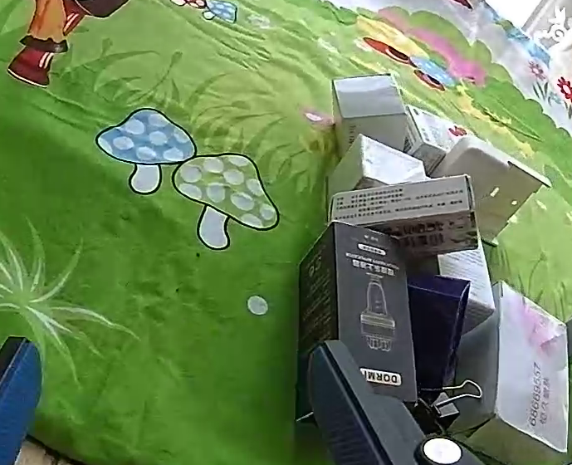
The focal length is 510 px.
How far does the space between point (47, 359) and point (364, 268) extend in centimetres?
13.6

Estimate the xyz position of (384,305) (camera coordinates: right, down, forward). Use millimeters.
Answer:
(43, 31, 217)

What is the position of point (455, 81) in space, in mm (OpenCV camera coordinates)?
(187, -156, 513)

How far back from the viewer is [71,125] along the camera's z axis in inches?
9.53

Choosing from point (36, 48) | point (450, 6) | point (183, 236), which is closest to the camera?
point (183, 236)

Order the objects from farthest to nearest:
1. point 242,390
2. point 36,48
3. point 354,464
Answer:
point 36,48 → point 242,390 → point 354,464

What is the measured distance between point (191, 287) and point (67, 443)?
0.089 m

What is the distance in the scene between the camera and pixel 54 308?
187 millimetres

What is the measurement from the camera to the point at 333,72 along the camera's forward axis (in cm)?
39.6

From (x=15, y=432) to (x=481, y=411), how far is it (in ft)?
0.694

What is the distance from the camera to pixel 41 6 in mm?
287

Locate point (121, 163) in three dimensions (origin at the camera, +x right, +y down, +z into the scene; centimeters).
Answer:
(-8.1, -3.4, 24.3)

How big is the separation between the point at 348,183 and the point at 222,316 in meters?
0.105

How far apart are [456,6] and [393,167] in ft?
1.390

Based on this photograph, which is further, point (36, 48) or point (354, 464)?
point (36, 48)

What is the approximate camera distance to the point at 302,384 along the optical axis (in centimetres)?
21.8

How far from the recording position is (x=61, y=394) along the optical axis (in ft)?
0.551

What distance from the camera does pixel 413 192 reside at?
24.8 cm

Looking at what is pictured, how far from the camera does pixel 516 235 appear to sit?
384 mm

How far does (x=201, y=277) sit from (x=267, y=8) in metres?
0.291

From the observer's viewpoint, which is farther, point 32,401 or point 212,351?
point 212,351

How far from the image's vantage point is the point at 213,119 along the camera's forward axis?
297 millimetres

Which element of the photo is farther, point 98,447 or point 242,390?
point 242,390
